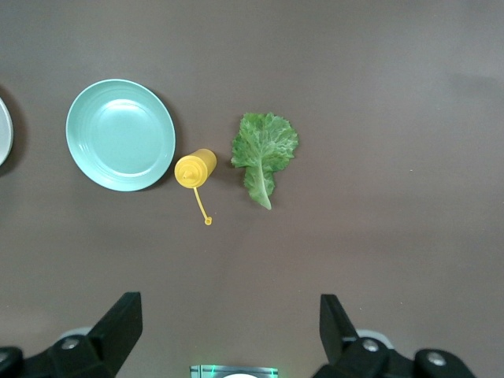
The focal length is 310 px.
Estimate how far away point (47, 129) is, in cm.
56.9
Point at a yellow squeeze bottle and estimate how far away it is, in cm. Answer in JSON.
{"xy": [194, 167], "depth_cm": 42.7}
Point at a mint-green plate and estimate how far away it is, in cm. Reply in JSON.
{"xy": [120, 125], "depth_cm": 55.9}
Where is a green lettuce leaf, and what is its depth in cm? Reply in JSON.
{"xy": [264, 143], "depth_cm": 54.9}
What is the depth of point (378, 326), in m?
0.645
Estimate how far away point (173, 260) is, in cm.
62.3
